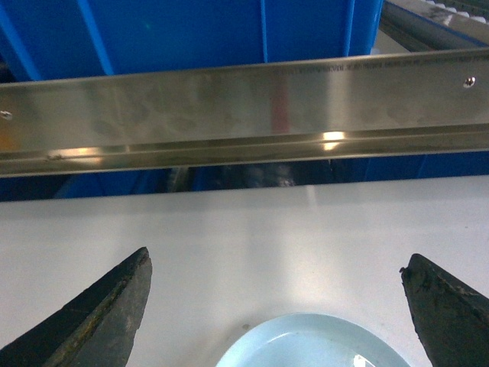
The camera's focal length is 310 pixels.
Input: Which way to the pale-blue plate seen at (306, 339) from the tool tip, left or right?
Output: right
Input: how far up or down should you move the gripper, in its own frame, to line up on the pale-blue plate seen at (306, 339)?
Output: 18 cm down
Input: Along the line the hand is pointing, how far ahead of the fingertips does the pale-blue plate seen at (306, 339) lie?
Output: ~9 cm
